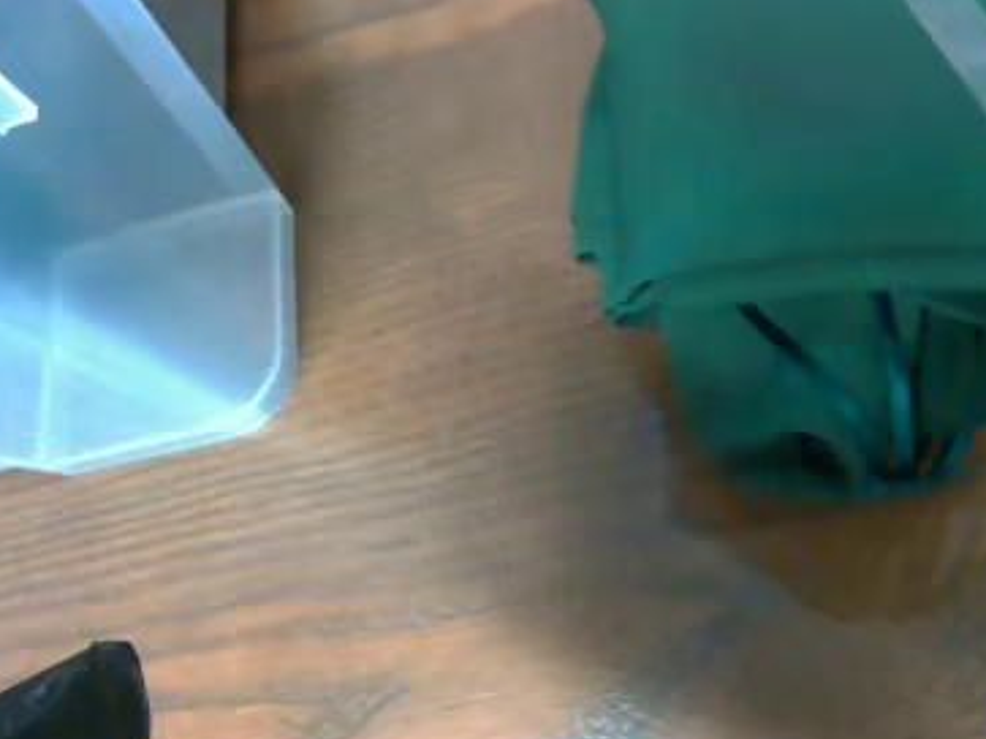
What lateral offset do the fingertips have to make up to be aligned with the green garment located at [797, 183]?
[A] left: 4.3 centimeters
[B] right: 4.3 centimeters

B

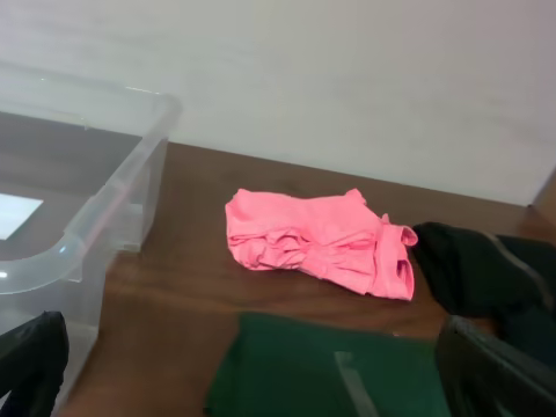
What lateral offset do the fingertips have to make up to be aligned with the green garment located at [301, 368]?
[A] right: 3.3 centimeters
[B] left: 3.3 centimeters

A

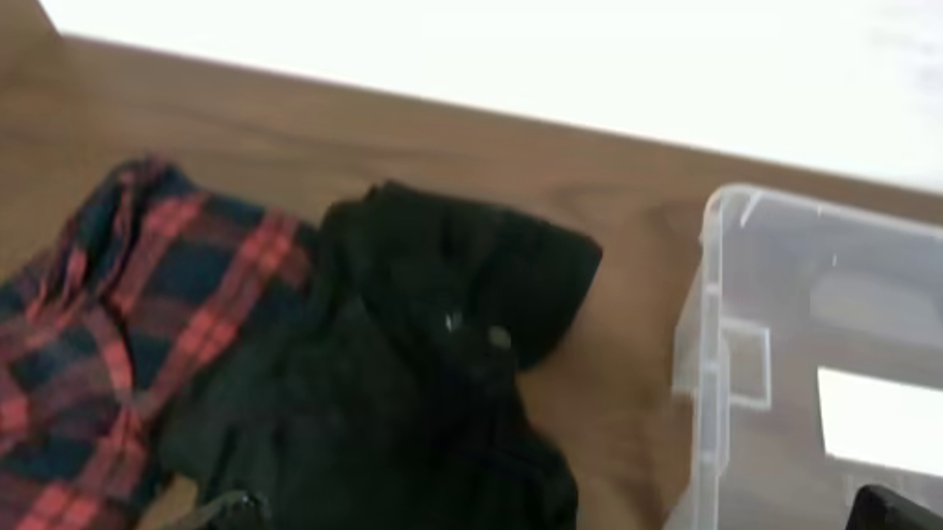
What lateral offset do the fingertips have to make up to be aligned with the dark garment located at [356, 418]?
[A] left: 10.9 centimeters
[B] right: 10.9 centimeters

A

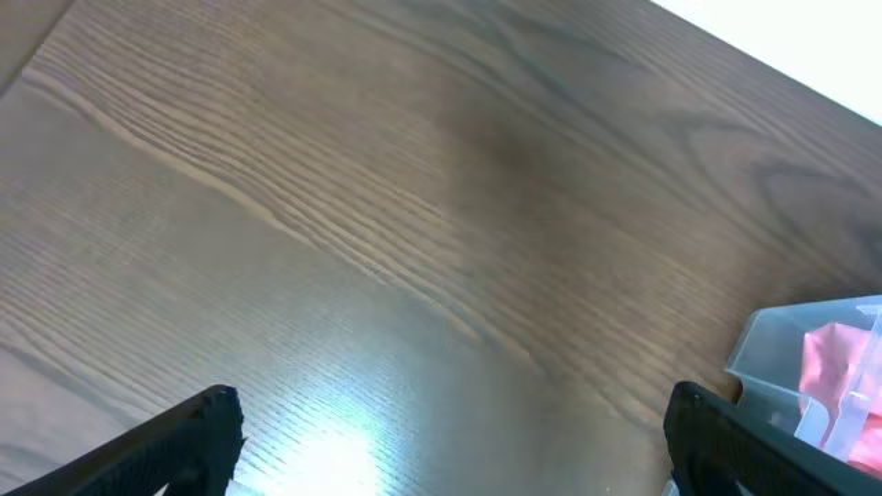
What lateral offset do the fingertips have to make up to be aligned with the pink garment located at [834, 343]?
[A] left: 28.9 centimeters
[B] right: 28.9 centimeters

B

